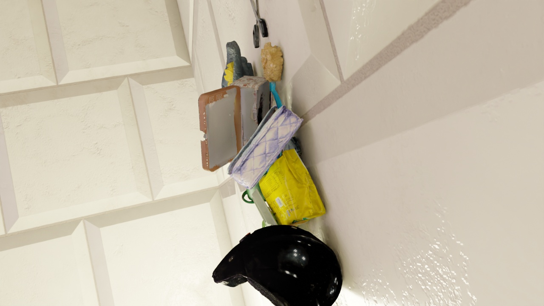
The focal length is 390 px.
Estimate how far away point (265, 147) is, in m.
0.81
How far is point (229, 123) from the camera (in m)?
0.89
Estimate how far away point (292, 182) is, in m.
0.88
